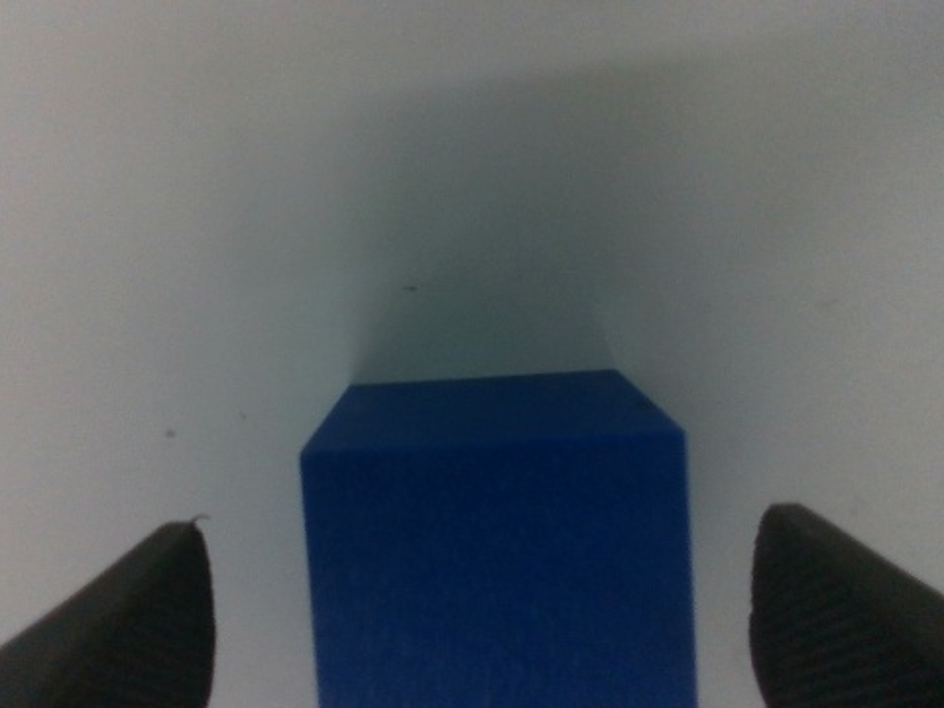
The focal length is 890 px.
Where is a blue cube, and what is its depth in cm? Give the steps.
Position in the image: (496, 484)
Opposite edges: (309, 556), (686, 537)
Size in pixels = sqrt((686 - 309)**2 + (556 - 537)**2) = 377 px
True size ~ 5.1 cm
Depth = focal length * true size / size in pixels = 890 * 5.1 / 377 = 12.0 cm
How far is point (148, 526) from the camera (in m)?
0.17
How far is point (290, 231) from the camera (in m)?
0.16
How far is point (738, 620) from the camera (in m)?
0.17
